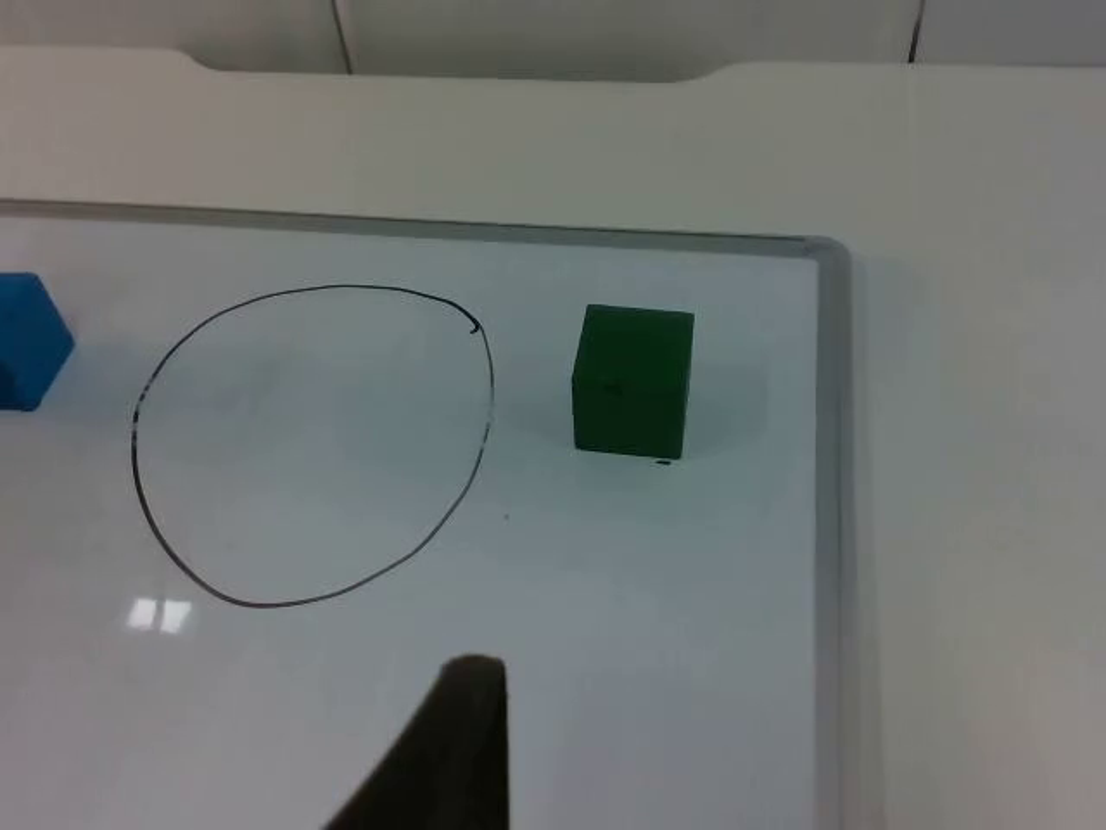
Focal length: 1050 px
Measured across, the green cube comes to 5.0 cm.
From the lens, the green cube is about 45.1 cm away.
